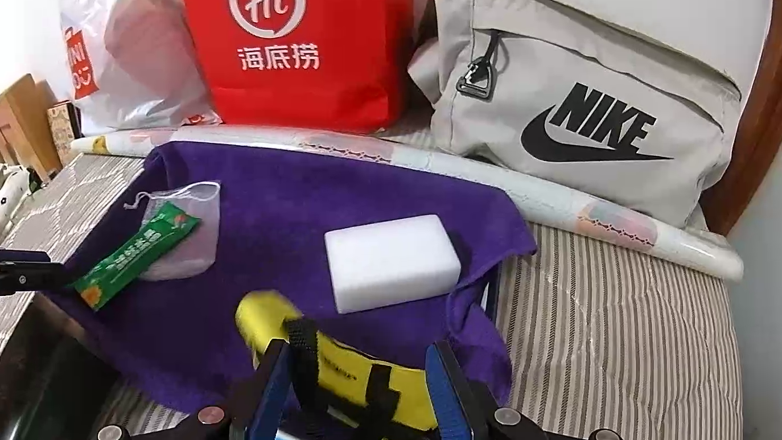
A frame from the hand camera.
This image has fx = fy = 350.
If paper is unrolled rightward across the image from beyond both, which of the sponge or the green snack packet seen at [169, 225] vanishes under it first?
the green snack packet
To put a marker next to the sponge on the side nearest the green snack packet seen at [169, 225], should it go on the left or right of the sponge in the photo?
left
